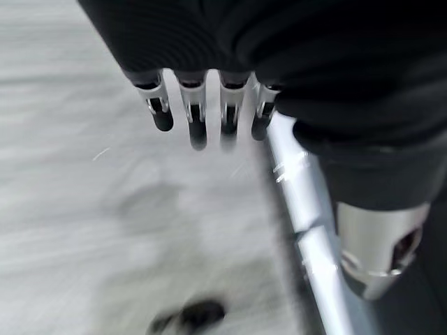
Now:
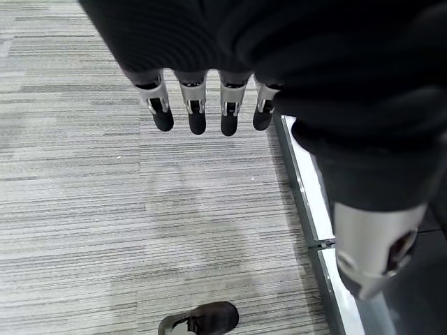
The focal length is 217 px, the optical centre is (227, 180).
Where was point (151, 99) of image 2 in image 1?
on the gripper
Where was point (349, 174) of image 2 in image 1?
on the gripper
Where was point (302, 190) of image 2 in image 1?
hidden
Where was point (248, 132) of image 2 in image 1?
hidden
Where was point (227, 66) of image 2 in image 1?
on the gripper
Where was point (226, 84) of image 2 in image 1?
on the gripper
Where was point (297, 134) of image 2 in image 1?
on the gripper
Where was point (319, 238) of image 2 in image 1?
hidden
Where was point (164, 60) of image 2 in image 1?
on the gripper
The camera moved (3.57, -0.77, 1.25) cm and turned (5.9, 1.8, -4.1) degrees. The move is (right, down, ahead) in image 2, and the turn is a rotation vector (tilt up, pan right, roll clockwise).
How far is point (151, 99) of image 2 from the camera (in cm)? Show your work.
Match in image 1: it moves with the camera, so can't triangulate
Estimated depth ≈ 14.0 cm
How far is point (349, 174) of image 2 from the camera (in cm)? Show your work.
Match in image 1: it moves with the camera, so can't triangulate
Estimated depth ≈ 6.1 cm
